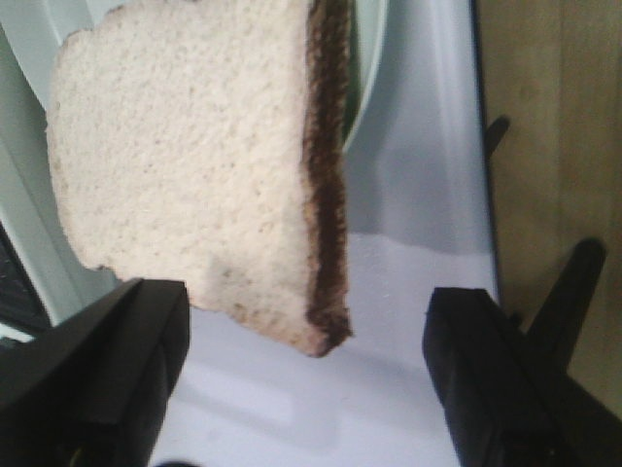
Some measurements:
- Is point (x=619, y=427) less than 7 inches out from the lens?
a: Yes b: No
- a
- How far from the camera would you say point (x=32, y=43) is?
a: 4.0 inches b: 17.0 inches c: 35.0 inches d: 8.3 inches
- d
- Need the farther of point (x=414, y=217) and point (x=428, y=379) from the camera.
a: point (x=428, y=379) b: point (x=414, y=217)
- a
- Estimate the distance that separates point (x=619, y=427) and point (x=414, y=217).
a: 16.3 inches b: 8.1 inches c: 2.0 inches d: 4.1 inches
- d
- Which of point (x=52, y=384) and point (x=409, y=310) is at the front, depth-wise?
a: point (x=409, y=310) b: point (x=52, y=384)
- b
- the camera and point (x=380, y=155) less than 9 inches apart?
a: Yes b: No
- a
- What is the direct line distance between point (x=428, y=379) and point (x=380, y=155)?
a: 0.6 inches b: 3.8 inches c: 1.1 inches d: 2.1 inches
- b
